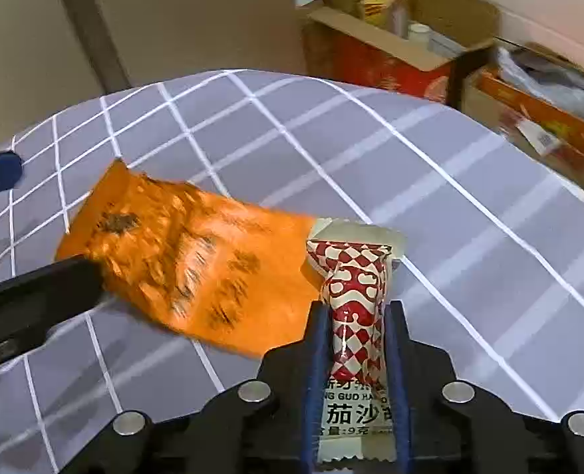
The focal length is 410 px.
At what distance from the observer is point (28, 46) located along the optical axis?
1.917 feet

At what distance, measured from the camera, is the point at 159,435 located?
0.072 m

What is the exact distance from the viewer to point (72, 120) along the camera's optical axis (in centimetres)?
23.2

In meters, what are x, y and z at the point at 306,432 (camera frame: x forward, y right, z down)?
(0.071, 0.002, 0.036)

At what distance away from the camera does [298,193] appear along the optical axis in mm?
162

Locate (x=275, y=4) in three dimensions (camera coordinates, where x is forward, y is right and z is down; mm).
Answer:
(859, -57, -541)

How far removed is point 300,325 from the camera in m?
0.130

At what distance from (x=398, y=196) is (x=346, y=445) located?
0.093 meters

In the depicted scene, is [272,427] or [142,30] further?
[142,30]

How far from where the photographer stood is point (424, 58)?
838 millimetres

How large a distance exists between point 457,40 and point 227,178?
105.8cm

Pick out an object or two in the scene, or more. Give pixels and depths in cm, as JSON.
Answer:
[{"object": "crumpled orange wrapper", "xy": [195, 260], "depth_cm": 14.2}, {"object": "small red-and-white patterned snack wrapper", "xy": [358, 307], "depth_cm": 11.7}, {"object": "grey checked cloth", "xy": [521, 228], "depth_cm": 13.4}]

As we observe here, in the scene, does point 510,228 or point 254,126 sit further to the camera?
point 254,126

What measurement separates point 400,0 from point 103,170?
103.4 centimetres

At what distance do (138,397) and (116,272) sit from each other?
0.143 feet

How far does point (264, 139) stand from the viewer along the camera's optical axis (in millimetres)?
184

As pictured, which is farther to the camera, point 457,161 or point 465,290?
point 457,161

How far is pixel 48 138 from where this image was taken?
0.746 feet
